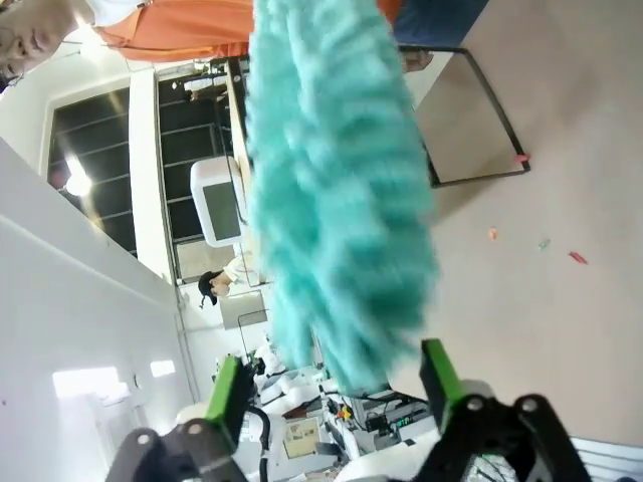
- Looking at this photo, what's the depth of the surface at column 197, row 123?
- 640 cm
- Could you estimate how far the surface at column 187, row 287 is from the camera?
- 601 cm
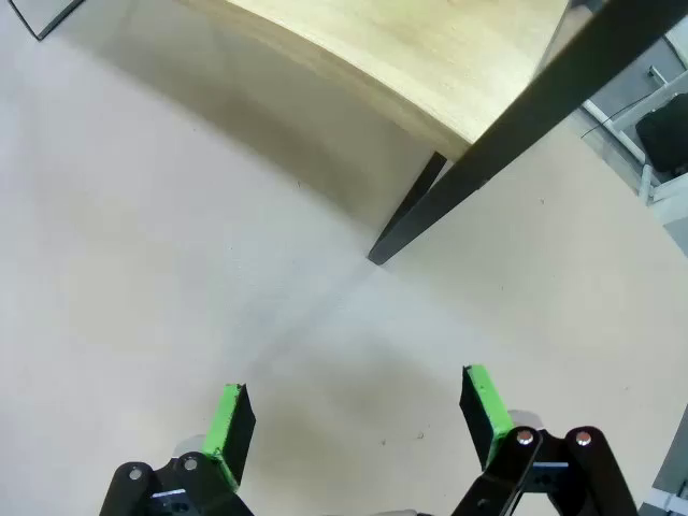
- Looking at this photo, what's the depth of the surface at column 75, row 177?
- 24 cm
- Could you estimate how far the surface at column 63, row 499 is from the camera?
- 20 cm
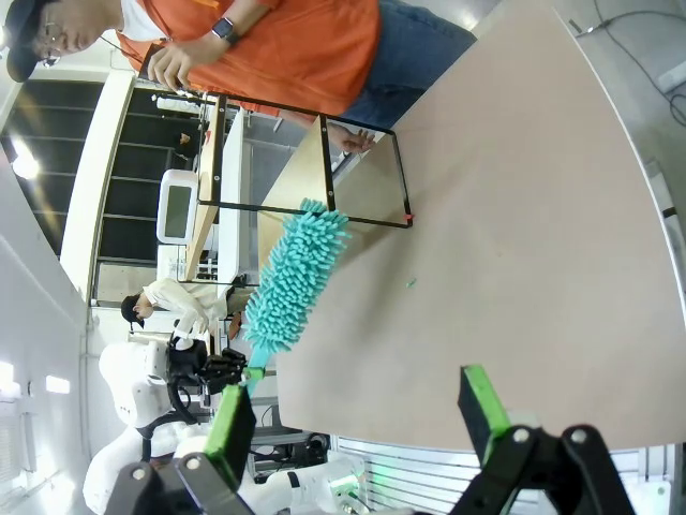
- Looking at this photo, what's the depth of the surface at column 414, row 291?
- 65 cm
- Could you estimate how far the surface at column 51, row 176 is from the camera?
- 502 cm
